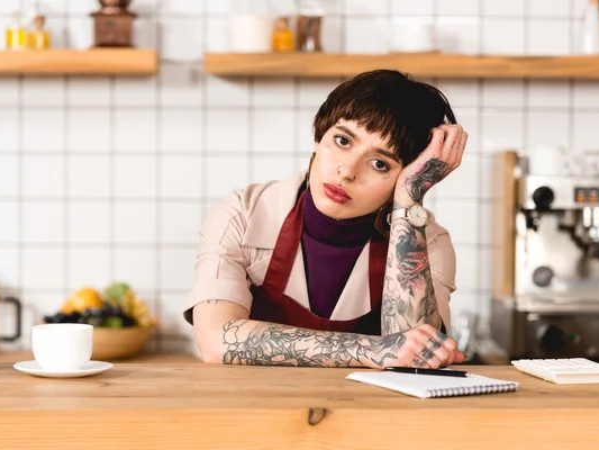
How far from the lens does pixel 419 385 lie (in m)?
1.17

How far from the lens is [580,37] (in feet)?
9.56

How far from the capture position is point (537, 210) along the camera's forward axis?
2.66 metres

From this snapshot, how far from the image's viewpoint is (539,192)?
2.62m

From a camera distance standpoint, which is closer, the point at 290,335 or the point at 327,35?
the point at 290,335

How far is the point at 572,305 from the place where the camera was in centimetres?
258

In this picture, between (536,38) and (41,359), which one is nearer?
(41,359)

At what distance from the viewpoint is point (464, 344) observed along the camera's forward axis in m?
2.78

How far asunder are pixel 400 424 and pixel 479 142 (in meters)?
2.05

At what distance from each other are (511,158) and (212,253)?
4.11 feet

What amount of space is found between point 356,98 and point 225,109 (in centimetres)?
127

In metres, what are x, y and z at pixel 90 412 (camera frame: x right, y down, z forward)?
(-0.24, 0.21, 1.04)

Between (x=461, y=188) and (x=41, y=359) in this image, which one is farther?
(x=461, y=188)

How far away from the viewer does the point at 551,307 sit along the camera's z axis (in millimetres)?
2554

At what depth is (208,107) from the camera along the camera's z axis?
9.76ft

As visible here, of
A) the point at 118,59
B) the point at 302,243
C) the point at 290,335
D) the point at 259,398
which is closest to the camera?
the point at 259,398

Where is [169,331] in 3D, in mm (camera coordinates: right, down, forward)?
(-428, 349, 2991)

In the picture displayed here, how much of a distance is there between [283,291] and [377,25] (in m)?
1.38

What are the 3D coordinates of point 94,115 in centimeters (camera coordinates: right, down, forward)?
(-67, -36, 299)

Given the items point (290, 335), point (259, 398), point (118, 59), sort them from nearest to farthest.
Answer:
1. point (259, 398)
2. point (290, 335)
3. point (118, 59)

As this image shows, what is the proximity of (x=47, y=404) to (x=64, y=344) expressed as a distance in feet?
0.68

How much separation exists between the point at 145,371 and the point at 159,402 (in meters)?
0.25

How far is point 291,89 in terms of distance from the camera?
2.97 m
